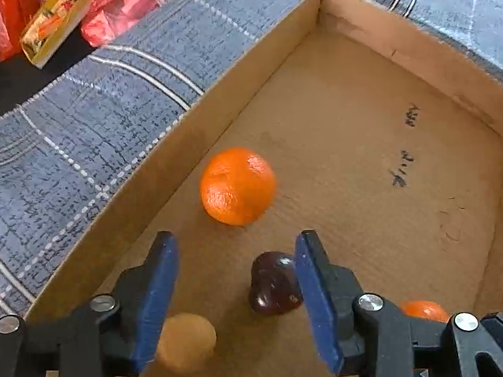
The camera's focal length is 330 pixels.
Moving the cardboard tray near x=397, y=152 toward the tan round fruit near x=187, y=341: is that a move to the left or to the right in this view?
left
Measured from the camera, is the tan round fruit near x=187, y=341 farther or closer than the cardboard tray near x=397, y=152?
closer
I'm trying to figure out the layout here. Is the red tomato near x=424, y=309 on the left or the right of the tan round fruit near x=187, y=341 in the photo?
right
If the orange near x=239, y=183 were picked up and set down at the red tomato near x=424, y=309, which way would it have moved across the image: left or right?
right
